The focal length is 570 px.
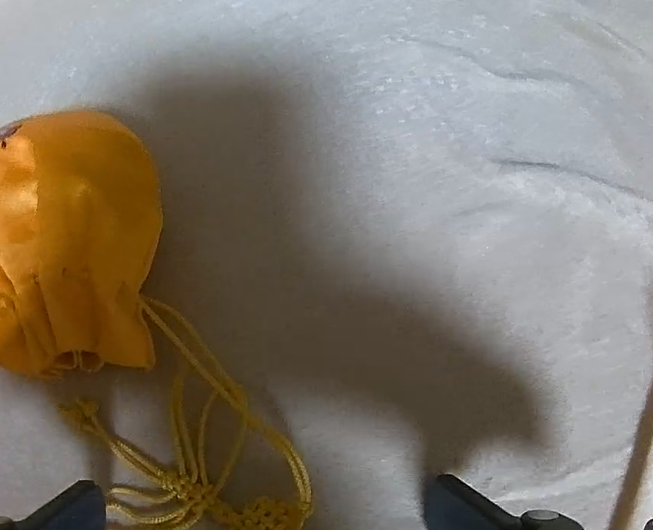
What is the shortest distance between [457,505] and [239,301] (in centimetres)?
9.4

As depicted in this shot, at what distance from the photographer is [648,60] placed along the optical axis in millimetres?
200

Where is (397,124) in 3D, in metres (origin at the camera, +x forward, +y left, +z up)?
(0.198, -0.026, 0.050)

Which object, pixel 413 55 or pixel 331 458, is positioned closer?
pixel 331 458

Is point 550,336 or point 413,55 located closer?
point 550,336

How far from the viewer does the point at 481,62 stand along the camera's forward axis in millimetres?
205

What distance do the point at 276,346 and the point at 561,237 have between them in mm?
100

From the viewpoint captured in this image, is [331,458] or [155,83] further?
[155,83]

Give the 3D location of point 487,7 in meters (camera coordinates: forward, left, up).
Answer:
(0.215, -0.068, 0.109)

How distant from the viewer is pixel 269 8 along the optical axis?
0.225m

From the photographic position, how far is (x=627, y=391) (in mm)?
158

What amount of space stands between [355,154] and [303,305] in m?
0.056

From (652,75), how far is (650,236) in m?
0.074

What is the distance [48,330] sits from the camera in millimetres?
163

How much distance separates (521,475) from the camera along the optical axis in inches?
5.98

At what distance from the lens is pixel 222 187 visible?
19.2 centimetres

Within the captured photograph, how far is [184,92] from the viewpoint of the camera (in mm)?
208

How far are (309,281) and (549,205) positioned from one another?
0.085 meters

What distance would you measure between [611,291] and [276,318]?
0.109 metres

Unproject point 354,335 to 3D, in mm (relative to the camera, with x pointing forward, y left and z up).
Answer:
(171, -8, -21)

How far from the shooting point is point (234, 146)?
0.648 feet
